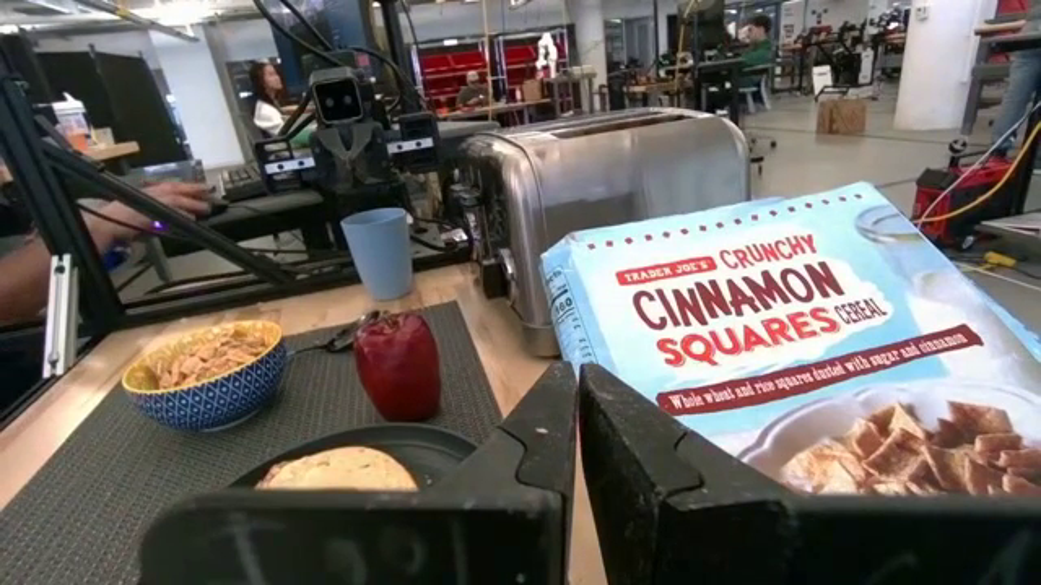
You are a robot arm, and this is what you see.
Give the red apple's coordinates in the camera frame, in meters, with axes x right, y down, z forward.
[-0.094, 0.036, 0.375]
What is the 3D position of the light blue cup relative to the camera, given as x, y, z in meters with axes x right, y down, z forward?
[-0.175, -0.081, 0.614]
